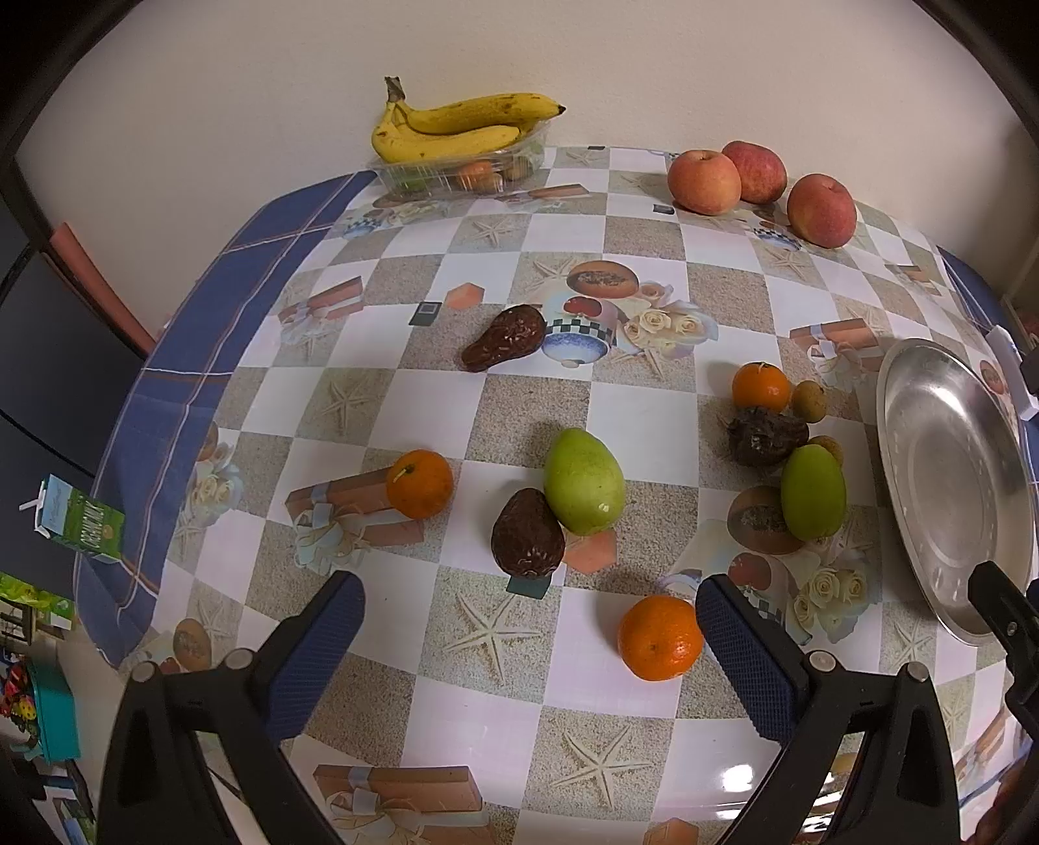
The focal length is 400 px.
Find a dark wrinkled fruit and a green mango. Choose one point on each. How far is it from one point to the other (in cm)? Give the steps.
Dark wrinkled fruit: at (513, 333), depth ≈ 22.6 cm
Green mango: at (582, 473), depth ≈ 17.7 cm
Gap in the image plane ≈ 8.6 cm
Depth gap = 22.6 - 17.7 = 4.9 cm
Total distance = sqrt(gap in the image plane^2 + depth gap^2) = sqrt(8.6^2 + 4.9^2) = 9.9 cm
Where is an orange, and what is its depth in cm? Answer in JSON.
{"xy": [658, 635], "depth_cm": 14.6}
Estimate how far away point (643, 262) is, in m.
0.273
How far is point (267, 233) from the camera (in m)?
0.414
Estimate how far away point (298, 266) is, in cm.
34.7
